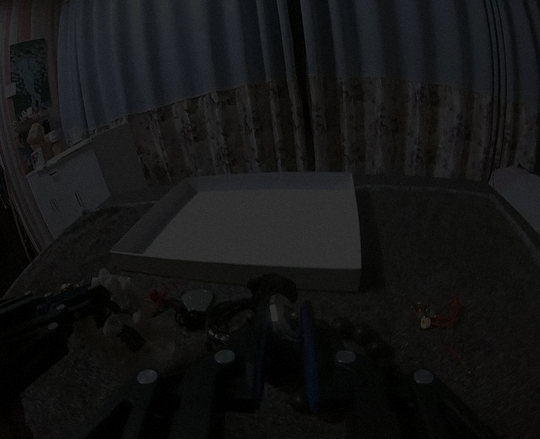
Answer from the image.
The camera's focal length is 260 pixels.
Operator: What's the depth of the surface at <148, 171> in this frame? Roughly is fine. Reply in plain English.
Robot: The surface at <148, 171> sits about 63 in away.
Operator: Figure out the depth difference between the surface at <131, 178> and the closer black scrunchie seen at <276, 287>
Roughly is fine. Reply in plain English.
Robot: I'd say 47 in.
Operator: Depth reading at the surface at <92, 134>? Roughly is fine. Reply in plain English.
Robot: Close to 60 in.
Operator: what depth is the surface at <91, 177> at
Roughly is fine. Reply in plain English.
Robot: It's 44 in away.
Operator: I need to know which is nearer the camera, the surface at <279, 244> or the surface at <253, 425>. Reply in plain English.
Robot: Should be the surface at <253, 425>.
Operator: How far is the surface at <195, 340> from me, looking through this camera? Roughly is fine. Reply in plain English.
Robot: The surface at <195, 340> sits about 9 in away.
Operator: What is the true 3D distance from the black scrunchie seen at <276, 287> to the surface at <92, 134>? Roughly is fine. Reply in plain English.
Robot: I'd say 81 in.
